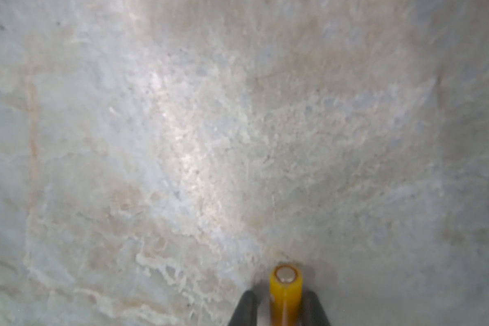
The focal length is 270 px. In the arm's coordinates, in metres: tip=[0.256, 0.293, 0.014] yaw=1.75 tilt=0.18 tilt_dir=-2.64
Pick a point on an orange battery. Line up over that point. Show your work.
Orange battery: at (287, 276)
Going straight down, the gripper lands at: (275, 306)
Offset right in the picture ≈ 0.004 m
Offset up in the picture ≈ 0.013 m
Picture right, in the arm's axes = (cos(yaw), sin(yaw)) = (cos(1.75), sin(1.75)) = (-0.178, 0.984)
Picture up, in the arm's axes = (-sin(yaw), cos(yaw)) = (-0.984, -0.178)
Move = offset right · picture right + offset up · picture up = 0.004 · (-0.178, 0.984) + 0.013 · (-0.984, -0.178) = (-0.014, 0.002) m
New position = tip + move = (0.256, 0.293) + (-0.014, 0.002) = (0.242, 0.295) m
Length of the move = √((-0.014)² + 0.002²) = 0.014 m
Lined up to begin with (within 0.02 m)? 0.014 < 0.02, so yes
